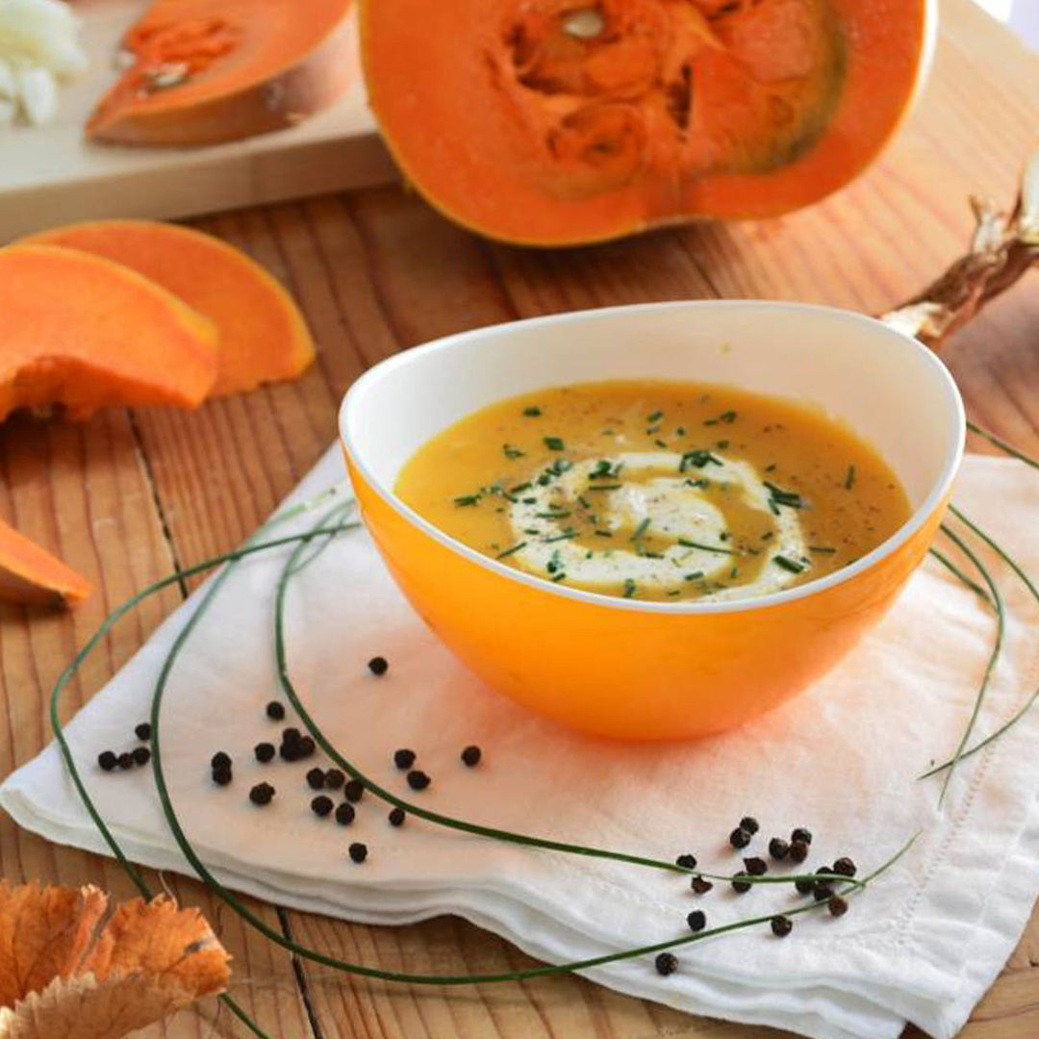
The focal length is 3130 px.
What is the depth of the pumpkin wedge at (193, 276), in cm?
100.0
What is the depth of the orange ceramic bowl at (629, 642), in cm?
78.7
